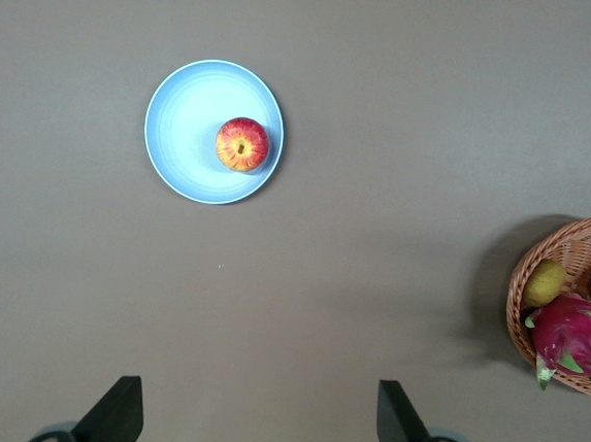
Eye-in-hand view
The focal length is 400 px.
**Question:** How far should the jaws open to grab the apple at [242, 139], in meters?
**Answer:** Looks like 0.070 m.

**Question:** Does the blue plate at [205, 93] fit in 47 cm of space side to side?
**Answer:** Yep.

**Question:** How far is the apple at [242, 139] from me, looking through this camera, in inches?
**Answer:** The depth is 20.7 in.

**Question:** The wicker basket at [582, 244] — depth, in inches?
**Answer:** 22.6 in, roughly.

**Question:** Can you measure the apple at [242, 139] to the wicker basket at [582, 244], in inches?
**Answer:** That's roughly 20.0 in.

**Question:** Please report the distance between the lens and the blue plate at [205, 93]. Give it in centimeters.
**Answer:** The camera is 57.5 cm from the blue plate at [205, 93].

